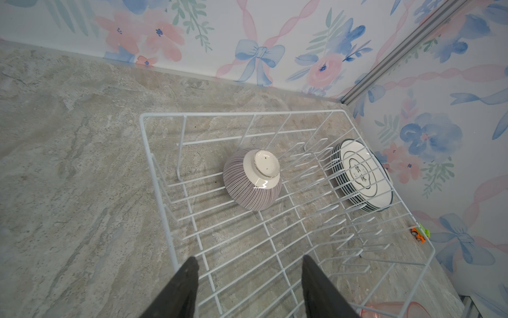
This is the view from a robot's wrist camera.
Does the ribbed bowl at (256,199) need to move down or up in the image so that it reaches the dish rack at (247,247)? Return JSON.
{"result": "down"}

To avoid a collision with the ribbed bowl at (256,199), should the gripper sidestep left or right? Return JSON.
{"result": "left"}

